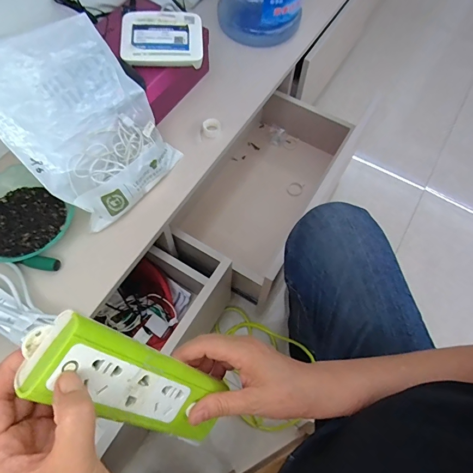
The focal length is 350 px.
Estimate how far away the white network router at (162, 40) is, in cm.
65.7
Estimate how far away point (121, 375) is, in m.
0.25
